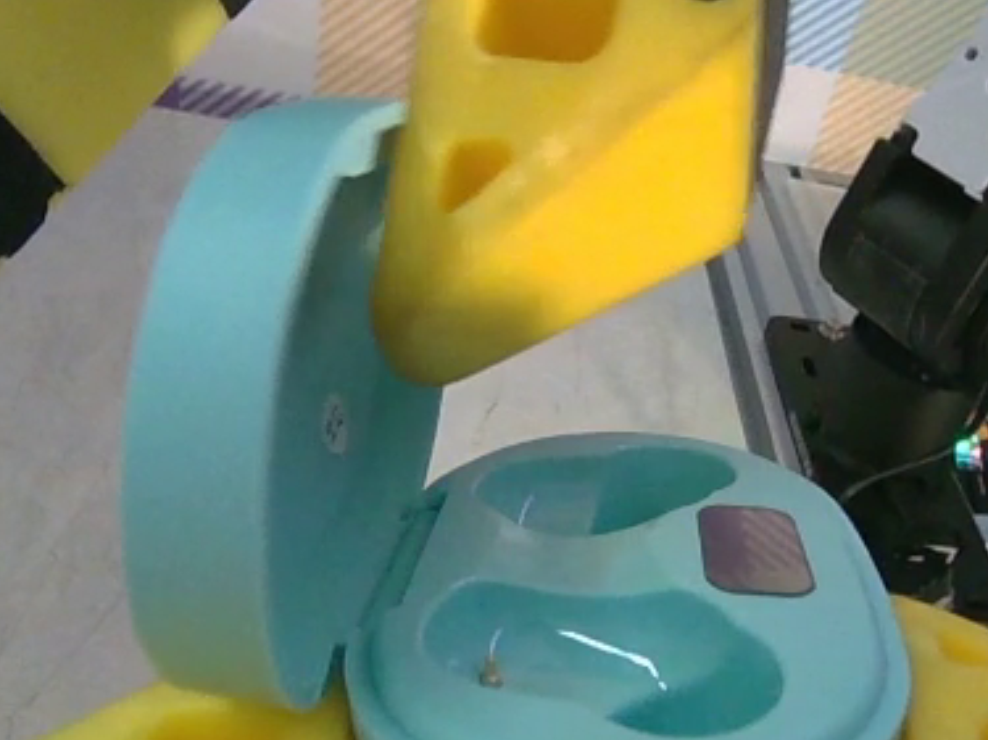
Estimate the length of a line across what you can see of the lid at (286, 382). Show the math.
Physical size ≈ 3.7 cm
Edges: (234, 694), (333, 102)
Size in pixels = √((333 - 234)² + (694 - 102)²) = 600 px
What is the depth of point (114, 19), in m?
0.11
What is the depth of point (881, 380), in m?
0.43
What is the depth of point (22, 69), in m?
0.10
